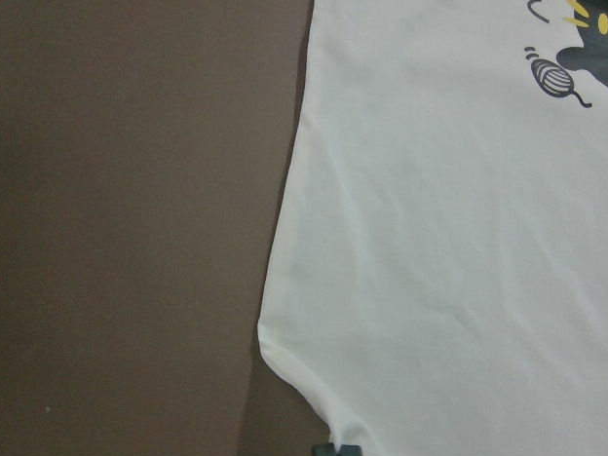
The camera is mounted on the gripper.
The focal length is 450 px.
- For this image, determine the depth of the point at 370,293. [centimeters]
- Approx. 22.1 centimeters.
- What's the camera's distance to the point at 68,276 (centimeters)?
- Approx. 19.1 centimeters.
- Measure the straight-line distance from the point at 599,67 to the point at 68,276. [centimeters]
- Approx. 34.4 centimeters.
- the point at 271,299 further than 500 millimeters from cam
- No.
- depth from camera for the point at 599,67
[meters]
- Approx. 0.304 meters.
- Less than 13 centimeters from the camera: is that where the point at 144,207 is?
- No.
